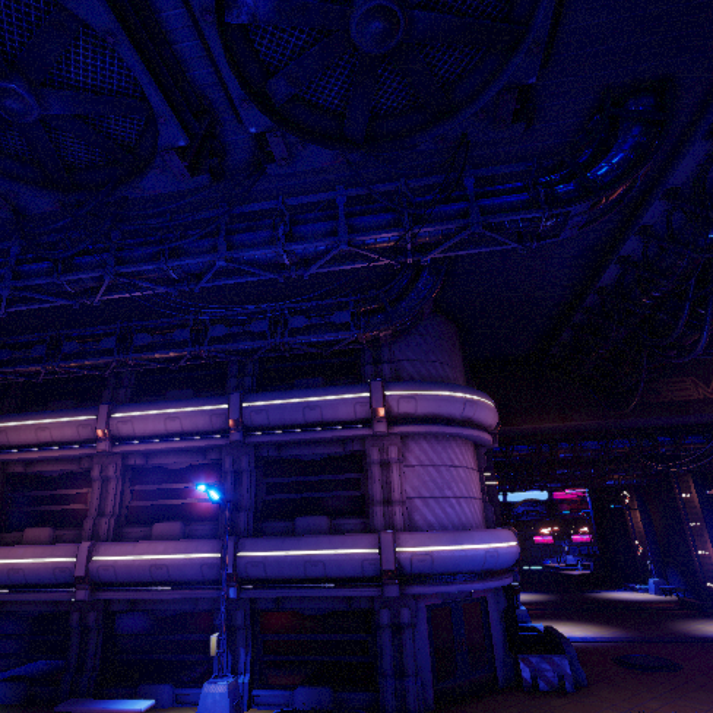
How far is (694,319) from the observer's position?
50.3 ft

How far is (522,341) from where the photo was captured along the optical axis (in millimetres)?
21805

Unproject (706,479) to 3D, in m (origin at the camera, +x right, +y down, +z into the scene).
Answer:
(20.91, 7.42, 29.17)

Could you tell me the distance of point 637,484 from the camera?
34318 mm

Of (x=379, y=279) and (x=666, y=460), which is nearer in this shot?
(x=379, y=279)

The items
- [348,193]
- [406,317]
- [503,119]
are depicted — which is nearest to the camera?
[503,119]

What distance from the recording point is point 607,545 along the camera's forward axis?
46337 millimetres

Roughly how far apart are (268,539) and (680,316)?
46.9ft

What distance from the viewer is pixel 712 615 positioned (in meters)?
25.8

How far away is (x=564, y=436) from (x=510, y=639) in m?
10.3

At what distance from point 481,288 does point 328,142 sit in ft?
31.2

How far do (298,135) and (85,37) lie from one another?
11.8 feet

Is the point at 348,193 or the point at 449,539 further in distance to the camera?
the point at 449,539

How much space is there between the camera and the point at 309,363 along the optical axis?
56.4 ft

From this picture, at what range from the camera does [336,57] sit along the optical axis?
7547 mm

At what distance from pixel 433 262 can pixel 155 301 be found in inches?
384

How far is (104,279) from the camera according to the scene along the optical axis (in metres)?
10.0

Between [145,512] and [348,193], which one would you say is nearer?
[348,193]

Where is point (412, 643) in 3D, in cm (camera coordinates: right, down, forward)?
(157, 819, 1338)

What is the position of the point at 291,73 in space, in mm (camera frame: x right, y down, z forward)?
(-1096, -4678, 7722)

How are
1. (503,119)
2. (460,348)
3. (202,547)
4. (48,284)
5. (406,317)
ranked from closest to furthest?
(503,119) < (48,284) < (406,317) < (202,547) < (460,348)

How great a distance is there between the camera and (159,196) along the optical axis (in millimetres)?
11393

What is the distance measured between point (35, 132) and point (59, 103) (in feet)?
3.12
